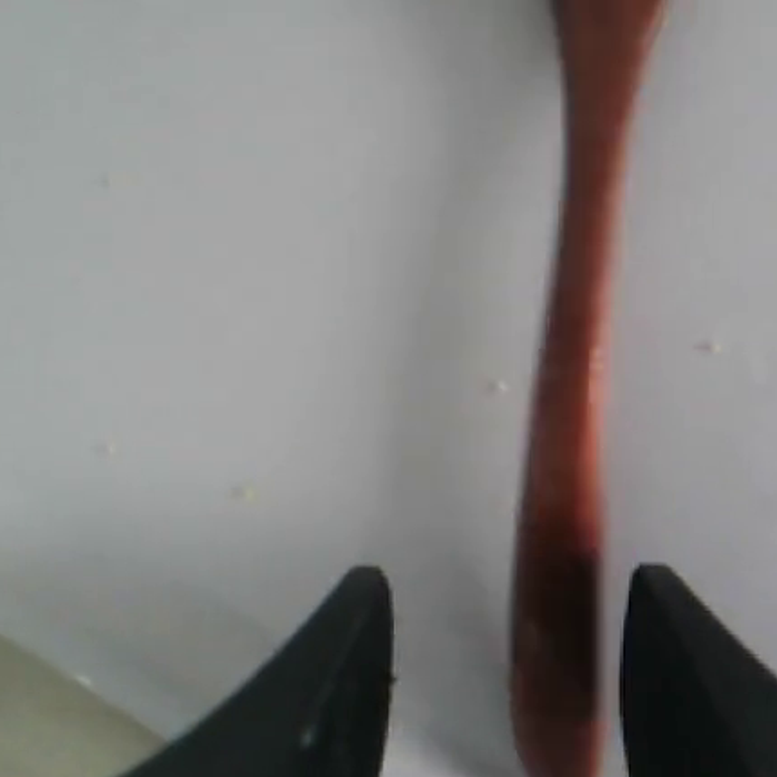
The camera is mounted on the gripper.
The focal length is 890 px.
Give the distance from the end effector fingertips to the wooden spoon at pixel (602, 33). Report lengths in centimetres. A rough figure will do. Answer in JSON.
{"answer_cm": 9}
